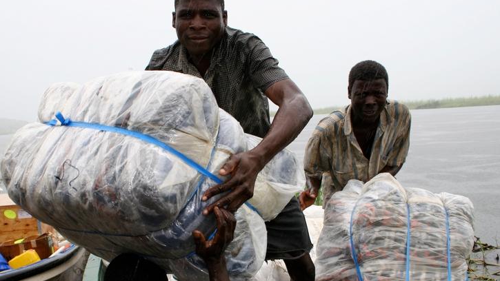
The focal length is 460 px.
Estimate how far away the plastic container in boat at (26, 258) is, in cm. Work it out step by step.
Edges: (8, 265), (38, 254)
Physical size ≈ 37.0 cm
Size in the image = √((38 - 8)² + (265 - 254)²) = 32 px
Depth = focal length · physical size / size in the image = 460 · 37.0 / 32 = 531.9 cm
